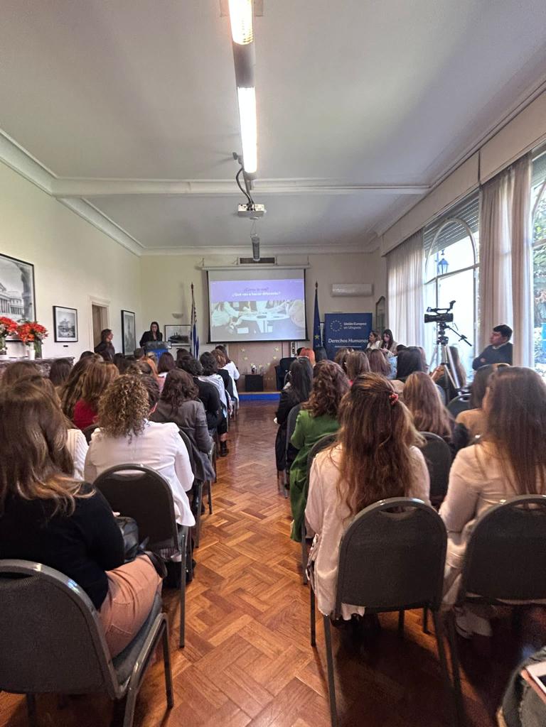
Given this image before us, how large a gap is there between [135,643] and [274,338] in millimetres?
8433

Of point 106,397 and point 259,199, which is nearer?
point 106,397

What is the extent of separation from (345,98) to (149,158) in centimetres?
244

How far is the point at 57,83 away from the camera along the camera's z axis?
123 inches

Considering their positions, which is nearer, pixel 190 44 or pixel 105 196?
pixel 190 44

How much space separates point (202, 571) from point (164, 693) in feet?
2.53

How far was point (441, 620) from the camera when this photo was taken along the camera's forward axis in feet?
4.55

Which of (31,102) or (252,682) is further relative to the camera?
(31,102)

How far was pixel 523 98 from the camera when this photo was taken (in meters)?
3.38

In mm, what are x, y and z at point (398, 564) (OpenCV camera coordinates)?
(422, 677, 1233)

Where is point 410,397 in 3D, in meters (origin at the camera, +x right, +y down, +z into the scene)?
(0.84, 0.21, 2.23)

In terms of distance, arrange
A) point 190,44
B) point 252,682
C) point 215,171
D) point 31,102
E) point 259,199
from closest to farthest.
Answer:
point 252,682 < point 190,44 < point 31,102 < point 215,171 < point 259,199

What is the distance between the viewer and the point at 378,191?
5.59 metres

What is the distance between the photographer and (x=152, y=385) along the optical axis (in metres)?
2.16

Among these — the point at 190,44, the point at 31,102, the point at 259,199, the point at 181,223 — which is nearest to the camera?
the point at 190,44

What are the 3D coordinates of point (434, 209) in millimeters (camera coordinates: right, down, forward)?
(2433, -2326, 5523)

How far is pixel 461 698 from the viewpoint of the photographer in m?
1.38

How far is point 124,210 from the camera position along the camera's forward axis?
6.35 m

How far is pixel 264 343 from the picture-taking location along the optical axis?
9.56 meters

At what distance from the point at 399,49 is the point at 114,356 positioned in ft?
17.0

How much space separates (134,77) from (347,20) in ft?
5.73

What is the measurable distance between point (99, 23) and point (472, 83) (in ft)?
10.1

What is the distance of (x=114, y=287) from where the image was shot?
7.53 metres
